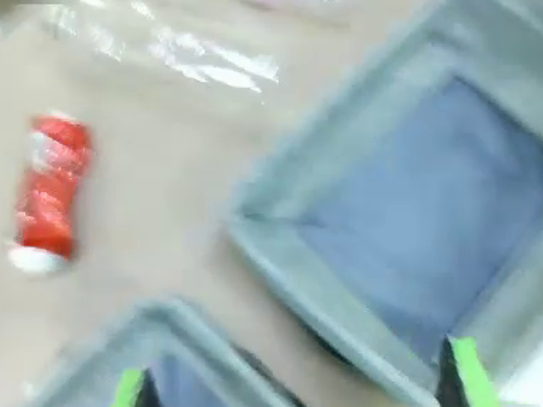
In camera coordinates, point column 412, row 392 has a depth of 0.291 m.
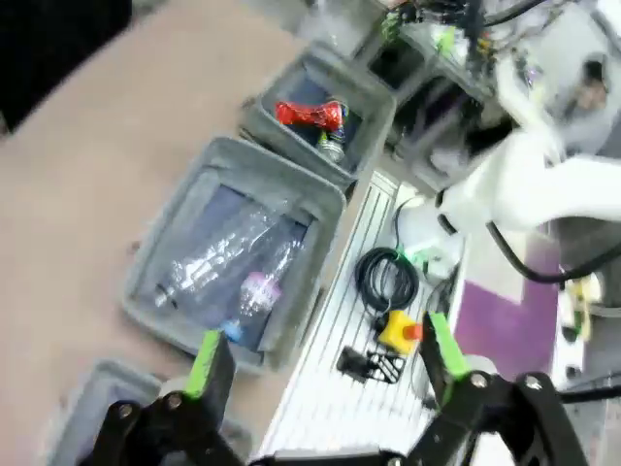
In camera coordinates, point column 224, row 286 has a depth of 0.502 m.
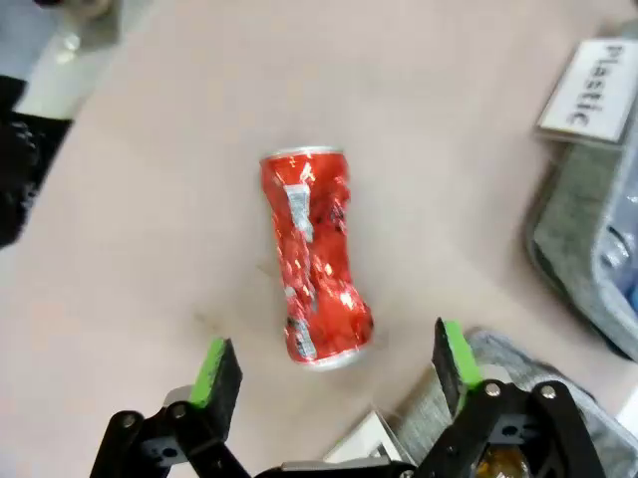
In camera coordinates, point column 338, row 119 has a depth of 0.238 m.
